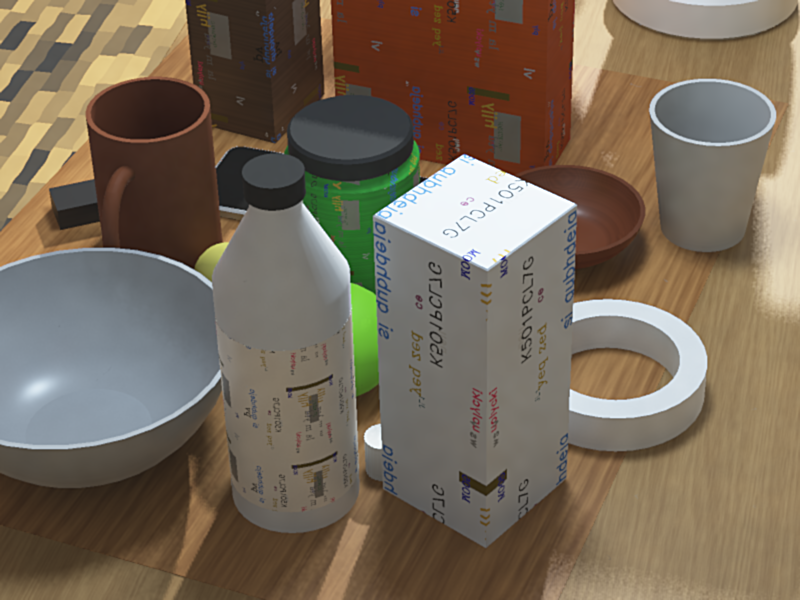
Prompt: quick check: the box @ (x=474, y=345) or the surface at (x=82, y=356) closer to cam?
Response: the box @ (x=474, y=345)

Prompt: How far back is the mug @ (x=155, y=174) relative to the bottle @ (x=286, y=357), as seen by the camera, in m?
Response: ~0.181 m

Prompt: Distance of the cup @ (x=705, y=172) from the lens, in m?
Response: ~1.210 m

Prompt: depth check: the surface at (x=627, y=311) vs the surface at (x=443, y=311), which is farther
Response: the surface at (x=627, y=311)

Prompt: From the camera, how far is the surface at (x=373, y=295), in m?
Response: ~1.137 m

Prompt: What distance separates the surface at (x=432, y=453) from the camera, in m?
Response: ~1.042 m

Prompt: What is the Euclidean distance between the mug @ (x=155, y=174) and the bottle @ (x=286, y=357), in m?
Response: ~0.225 m

